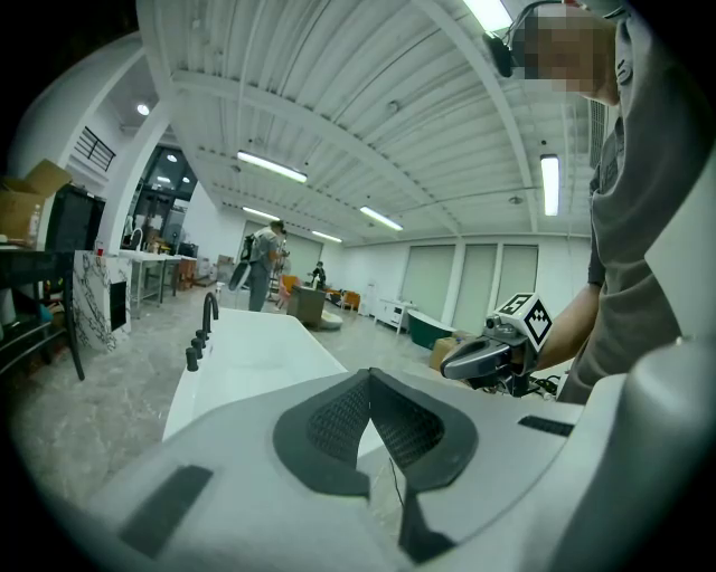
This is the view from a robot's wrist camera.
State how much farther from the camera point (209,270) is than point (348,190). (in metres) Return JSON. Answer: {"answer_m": 1.35}
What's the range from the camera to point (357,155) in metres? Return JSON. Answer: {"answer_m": 1.93}
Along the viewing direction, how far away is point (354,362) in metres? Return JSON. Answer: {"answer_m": 2.15}
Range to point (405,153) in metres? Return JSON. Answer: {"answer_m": 1.92}
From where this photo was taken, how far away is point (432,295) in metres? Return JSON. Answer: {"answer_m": 4.29}
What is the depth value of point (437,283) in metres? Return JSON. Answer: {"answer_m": 4.22}
